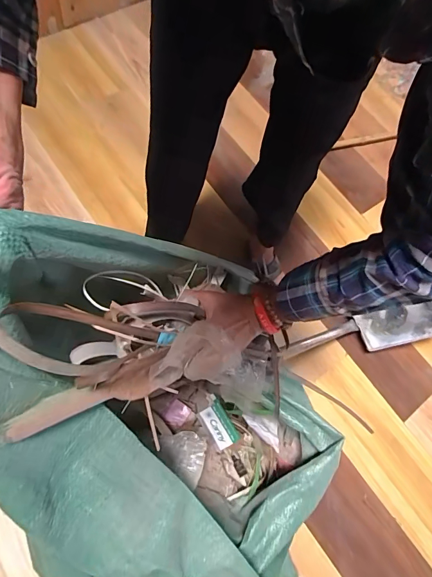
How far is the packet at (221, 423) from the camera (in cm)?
69.6
